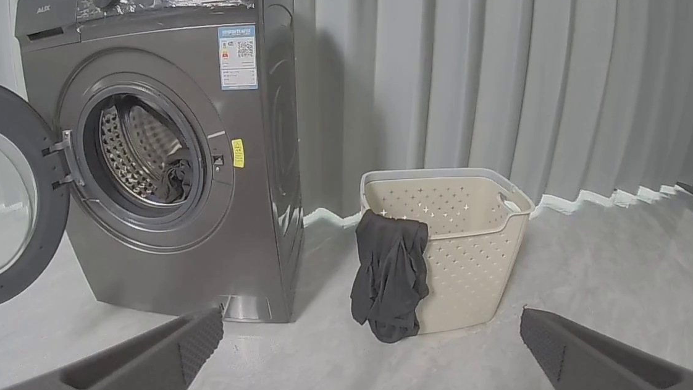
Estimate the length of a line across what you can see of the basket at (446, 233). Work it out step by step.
Actual size ~ 43.2 cm
Edges: (444, 168), (451, 329)
Size in pixels = sqrt((451 - 444)**2 + (329 - 168)**2) = 161 px
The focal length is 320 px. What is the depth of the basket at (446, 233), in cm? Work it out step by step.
Distance from the camera = focal length * actual size / size in pixels = 320 * 43.2 / 161 = 85.9 cm
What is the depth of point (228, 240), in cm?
65.6
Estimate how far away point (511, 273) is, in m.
0.96
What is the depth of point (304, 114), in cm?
112.8
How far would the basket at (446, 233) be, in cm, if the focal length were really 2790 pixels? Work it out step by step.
Distance from the camera = focal length * actual size / size in pixels = 2790 * 43.2 / 161 = 748.6 cm
